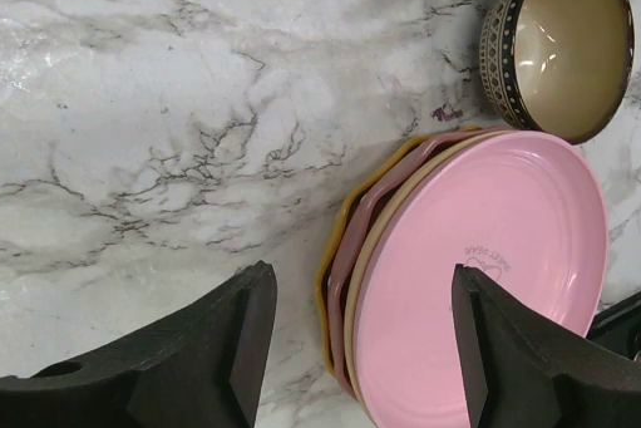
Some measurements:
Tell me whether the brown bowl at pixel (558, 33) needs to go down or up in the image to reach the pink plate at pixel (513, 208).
Down
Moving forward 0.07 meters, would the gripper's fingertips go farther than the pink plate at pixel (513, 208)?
No
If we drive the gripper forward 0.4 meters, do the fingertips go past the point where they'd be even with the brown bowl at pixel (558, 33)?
Yes
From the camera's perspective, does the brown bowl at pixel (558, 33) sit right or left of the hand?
Right
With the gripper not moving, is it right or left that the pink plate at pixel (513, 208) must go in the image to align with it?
Left
